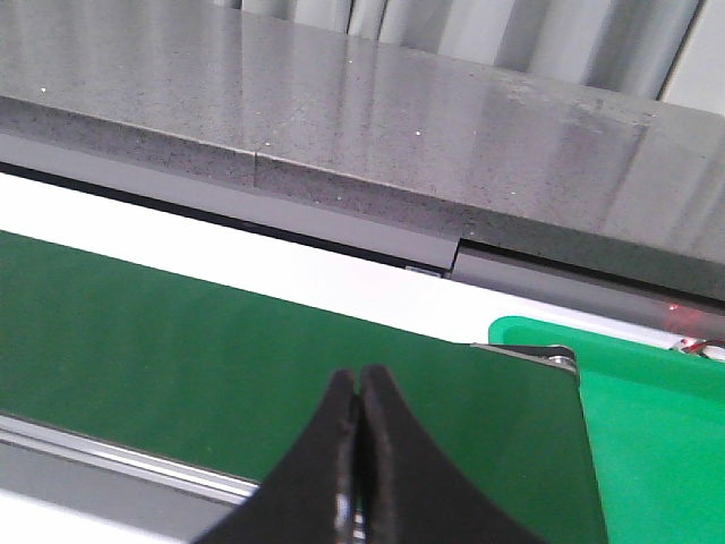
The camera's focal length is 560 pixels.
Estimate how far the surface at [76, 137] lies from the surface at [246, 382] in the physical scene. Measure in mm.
388 mm
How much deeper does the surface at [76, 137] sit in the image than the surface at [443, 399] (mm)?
228 mm
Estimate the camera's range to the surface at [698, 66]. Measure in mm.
1024 mm
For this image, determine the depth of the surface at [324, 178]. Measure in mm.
563 mm
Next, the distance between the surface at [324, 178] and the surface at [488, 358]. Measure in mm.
257 mm
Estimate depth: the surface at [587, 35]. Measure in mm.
1041 mm
